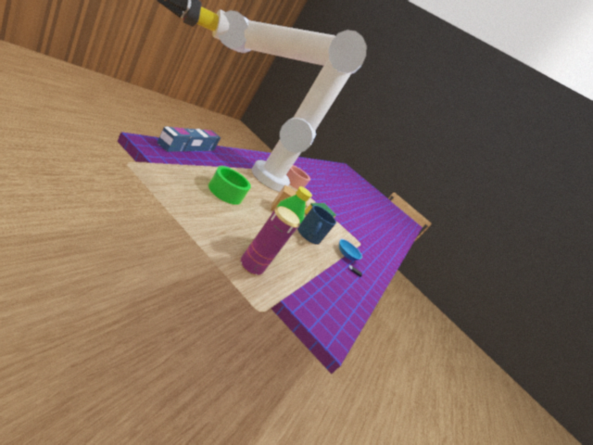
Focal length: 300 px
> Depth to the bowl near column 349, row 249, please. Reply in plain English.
I'd estimate 936 millimetres.
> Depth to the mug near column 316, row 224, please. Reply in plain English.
I'd estimate 810 millimetres.
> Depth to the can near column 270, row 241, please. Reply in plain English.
I'd estimate 537 millimetres.
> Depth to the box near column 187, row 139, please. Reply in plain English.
I'd estimate 790 millimetres.
